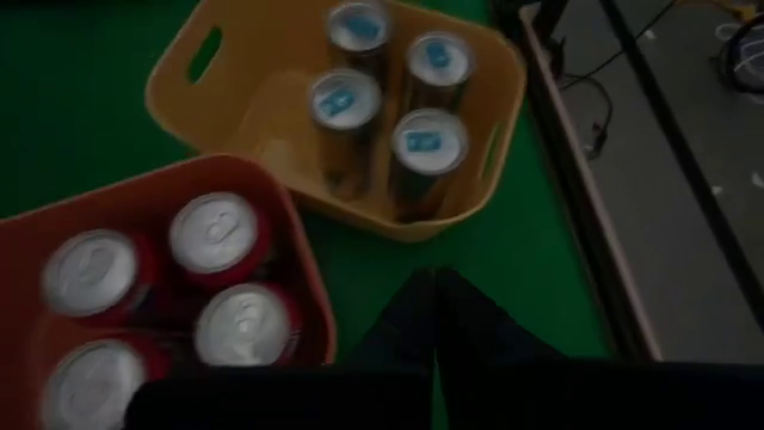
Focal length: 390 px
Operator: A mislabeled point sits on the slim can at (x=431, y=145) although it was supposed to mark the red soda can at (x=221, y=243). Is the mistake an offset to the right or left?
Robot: right
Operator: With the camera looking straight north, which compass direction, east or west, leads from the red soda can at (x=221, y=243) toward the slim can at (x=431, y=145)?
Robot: east
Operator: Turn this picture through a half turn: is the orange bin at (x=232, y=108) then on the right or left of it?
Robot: right
